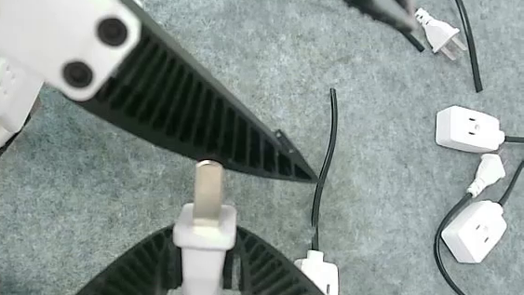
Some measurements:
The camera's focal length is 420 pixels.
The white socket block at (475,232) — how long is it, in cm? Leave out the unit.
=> 5.8
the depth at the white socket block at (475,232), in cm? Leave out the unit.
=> 32.8
